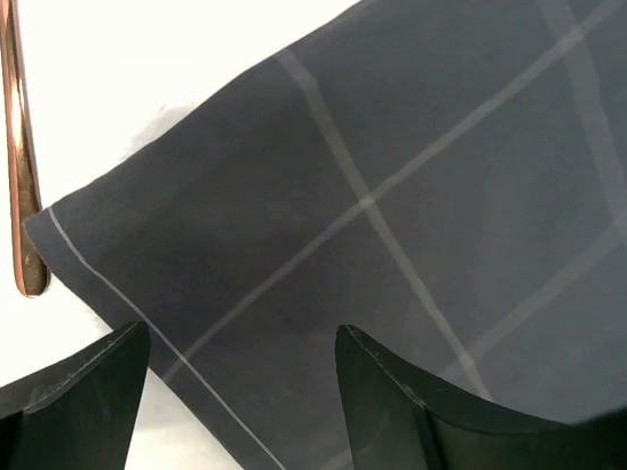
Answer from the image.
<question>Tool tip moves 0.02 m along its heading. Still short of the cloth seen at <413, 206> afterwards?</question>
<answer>Yes.</answer>
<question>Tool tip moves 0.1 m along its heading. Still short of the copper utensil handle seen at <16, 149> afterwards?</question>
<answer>No.</answer>
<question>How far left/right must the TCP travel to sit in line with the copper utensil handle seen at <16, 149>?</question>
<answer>Left: 0.073 m.</answer>
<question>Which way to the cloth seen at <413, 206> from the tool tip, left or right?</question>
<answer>Right.</answer>
